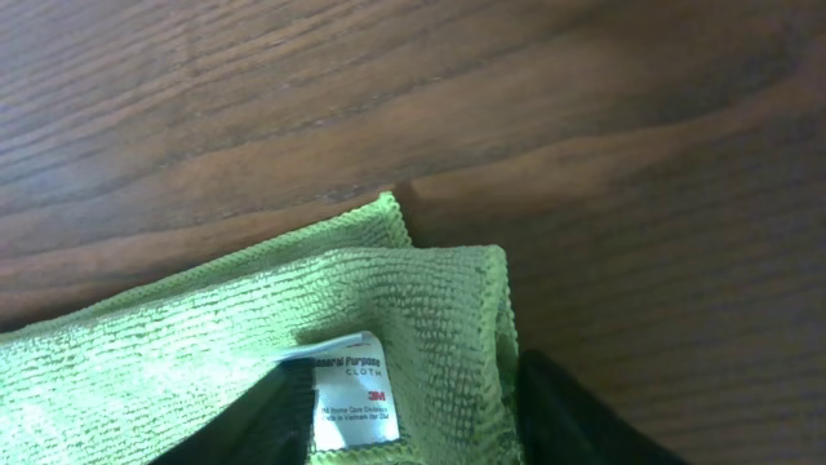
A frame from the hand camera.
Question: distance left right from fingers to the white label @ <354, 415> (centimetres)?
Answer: 1.2 cm left

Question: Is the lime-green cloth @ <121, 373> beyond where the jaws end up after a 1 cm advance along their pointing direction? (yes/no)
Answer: yes

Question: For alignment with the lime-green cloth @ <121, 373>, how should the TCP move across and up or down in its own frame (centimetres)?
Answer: 8.7 cm left / 2.0 cm down

